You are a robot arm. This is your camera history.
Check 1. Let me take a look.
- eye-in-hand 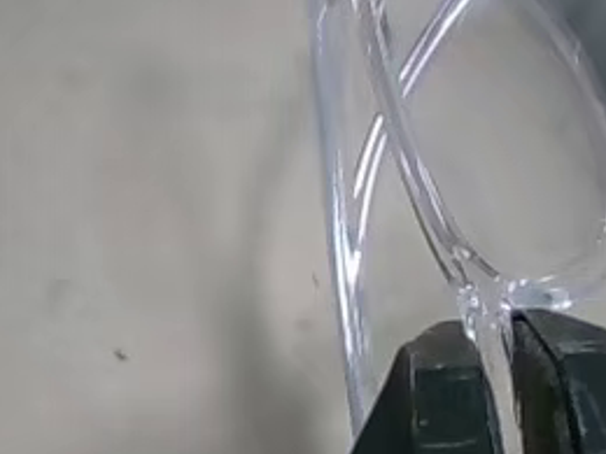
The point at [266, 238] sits 0.15 m from the camera.
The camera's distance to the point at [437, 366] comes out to 0.08 m.
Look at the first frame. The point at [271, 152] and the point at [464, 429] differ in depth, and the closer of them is the point at [464, 429].
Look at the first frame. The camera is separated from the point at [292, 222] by 0.16 m.
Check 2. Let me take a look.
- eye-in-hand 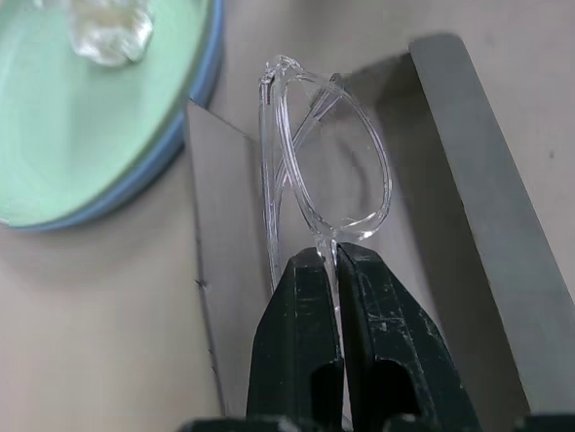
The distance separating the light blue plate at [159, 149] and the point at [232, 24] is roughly 0.08 m.
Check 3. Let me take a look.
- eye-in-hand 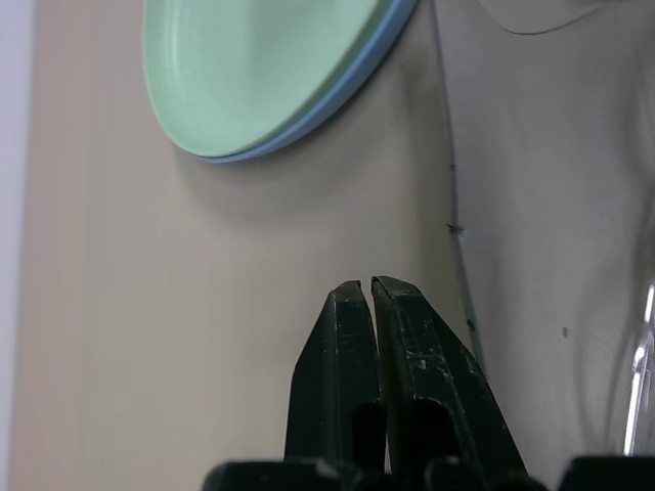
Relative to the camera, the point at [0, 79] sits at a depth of 0.48 m.
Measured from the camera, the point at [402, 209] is 0.15 m away.
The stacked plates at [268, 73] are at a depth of 0.20 m.
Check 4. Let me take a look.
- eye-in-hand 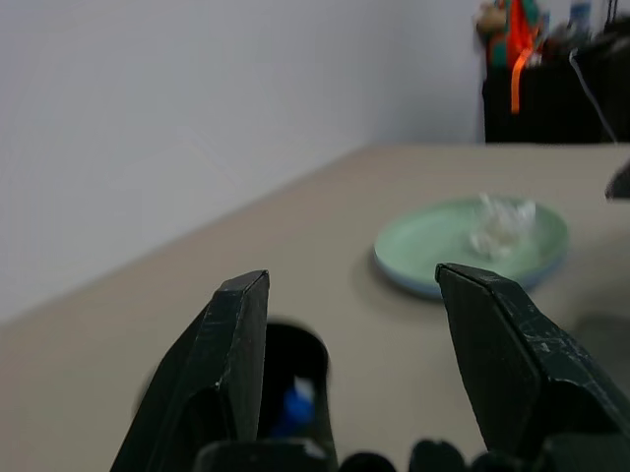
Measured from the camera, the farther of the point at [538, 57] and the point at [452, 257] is the point at [538, 57].
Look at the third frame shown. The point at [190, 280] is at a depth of 0.25 m.
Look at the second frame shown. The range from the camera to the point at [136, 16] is 0.22 m.
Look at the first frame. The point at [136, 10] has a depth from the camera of 0.17 m.
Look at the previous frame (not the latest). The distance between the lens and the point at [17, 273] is 0.47 m.
